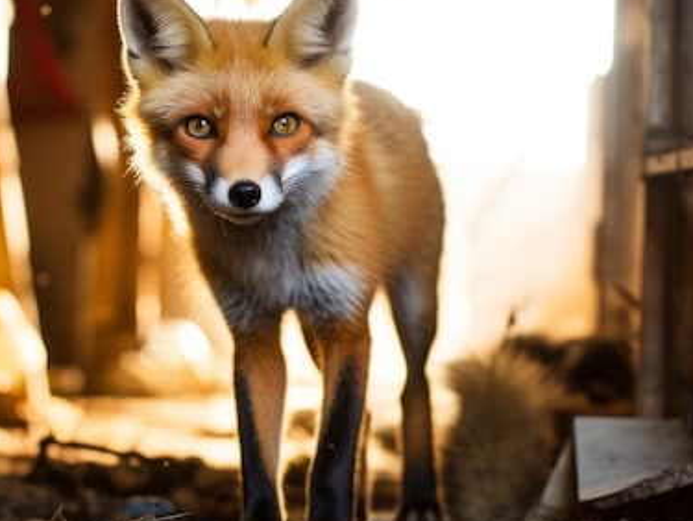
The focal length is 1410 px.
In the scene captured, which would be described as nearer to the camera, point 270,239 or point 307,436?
point 270,239

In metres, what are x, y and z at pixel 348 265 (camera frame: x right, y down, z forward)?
(0.00, 0.01, 3.53)

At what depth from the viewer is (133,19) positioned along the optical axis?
3413mm

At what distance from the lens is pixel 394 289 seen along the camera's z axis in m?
4.19

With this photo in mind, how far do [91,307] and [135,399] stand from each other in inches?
43.3

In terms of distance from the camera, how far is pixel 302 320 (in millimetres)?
3669

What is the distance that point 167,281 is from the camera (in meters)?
10.9

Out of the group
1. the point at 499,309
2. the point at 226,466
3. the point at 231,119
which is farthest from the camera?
the point at 499,309

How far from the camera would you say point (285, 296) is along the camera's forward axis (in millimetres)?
3519

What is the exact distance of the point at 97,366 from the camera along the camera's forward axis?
29.5 feet

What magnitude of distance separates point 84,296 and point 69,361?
16.2 inches

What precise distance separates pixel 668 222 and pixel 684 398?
62 centimetres

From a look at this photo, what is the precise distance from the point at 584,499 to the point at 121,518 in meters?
1.36

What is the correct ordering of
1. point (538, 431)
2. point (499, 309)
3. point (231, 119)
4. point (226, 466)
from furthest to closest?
1. point (499, 309)
2. point (226, 466)
3. point (538, 431)
4. point (231, 119)

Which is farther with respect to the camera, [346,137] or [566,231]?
[566,231]

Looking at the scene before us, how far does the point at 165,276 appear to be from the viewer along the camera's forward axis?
10934 mm

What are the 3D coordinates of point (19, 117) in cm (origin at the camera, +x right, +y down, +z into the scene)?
(-196, -86, 843)

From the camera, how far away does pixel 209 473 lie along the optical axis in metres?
4.60

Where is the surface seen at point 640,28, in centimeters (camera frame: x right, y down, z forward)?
(131, -104, 631)

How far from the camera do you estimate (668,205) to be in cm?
428

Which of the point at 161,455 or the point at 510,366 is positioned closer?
the point at 510,366

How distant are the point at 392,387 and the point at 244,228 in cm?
530

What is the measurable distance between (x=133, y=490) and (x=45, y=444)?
0.41 meters
